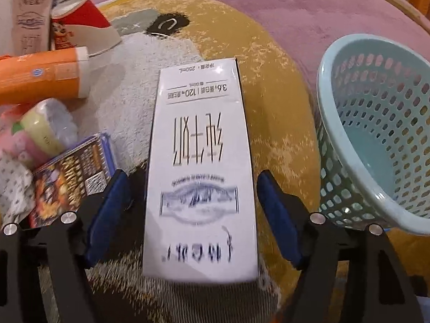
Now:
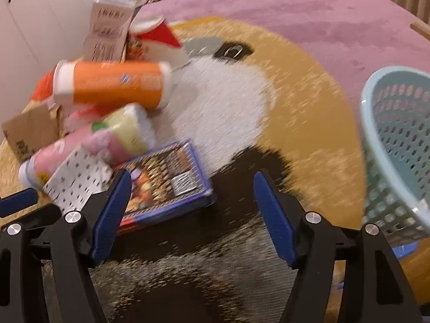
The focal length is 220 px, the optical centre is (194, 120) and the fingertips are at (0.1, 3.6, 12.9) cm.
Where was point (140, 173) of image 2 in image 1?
[58, 175]
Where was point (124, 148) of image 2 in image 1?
[40, 149]
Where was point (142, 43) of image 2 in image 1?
[65, 28]
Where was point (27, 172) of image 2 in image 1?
out of view
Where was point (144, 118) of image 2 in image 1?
[62, 112]
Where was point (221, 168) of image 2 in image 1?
[140, 163]
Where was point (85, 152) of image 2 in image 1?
[6, 157]
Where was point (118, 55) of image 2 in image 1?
[45, 44]
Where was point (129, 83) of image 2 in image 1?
[42, 77]
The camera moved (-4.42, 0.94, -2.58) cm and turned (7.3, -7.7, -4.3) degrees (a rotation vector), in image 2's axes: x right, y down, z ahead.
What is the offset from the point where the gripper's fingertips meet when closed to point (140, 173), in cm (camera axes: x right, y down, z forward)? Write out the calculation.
Match in image 1: (58, 175)
Lens distortion: too large to triangulate
Depth ~ 17.6 cm
Right of the camera ~ -4.5 cm
Down from the camera ~ 4.4 cm
Offset = (right, down, depth) - fingertips = (-4.5, 4.4, 17.6) - (0.1, 3.6, 12.9) = (-4.6, 0.8, 4.7) cm
Would closing now pinch that exact spot? no
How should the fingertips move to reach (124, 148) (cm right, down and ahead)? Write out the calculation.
Match in image 1: (40, 149)
Lens distortion: too large to triangulate
Depth ~ 17.8 cm
Right of the camera ~ -5.9 cm
Down from the camera ~ 2.4 cm
Offset = (right, down, depth) - fingertips = (-5.9, 2.4, 17.8) - (0.1, 3.6, 12.9) = (-6.0, -1.2, 4.9) cm
Would closing now pinch that exact spot? no
